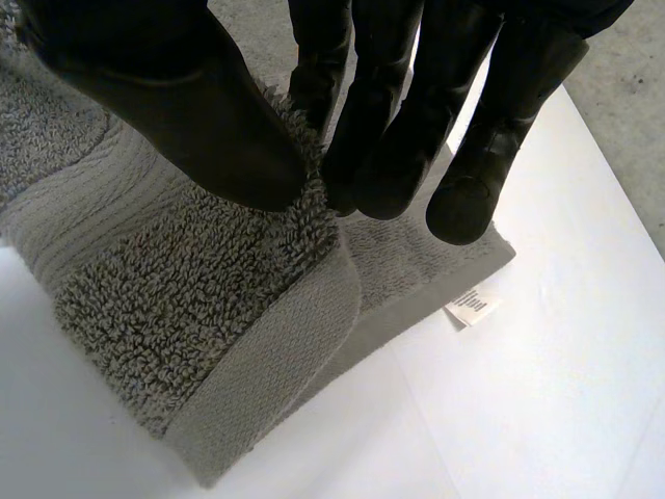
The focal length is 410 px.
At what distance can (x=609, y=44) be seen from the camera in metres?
0.56

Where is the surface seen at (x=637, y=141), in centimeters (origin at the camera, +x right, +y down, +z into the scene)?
(42.8, -14.4, 56.2)

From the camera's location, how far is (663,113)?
0.54 m

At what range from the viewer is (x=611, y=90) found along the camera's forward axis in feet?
1.87

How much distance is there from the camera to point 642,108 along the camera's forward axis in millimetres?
549

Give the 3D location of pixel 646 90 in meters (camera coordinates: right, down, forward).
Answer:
(0.424, -0.207, 0.541)

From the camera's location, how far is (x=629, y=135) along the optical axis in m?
0.57

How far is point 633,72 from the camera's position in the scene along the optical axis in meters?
0.55

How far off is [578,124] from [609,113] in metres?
0.04

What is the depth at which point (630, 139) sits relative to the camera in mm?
567

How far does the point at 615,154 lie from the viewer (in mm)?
583

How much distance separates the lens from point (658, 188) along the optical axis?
0.56m

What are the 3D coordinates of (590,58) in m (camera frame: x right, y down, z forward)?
(0.373, -0.267, 0.577)
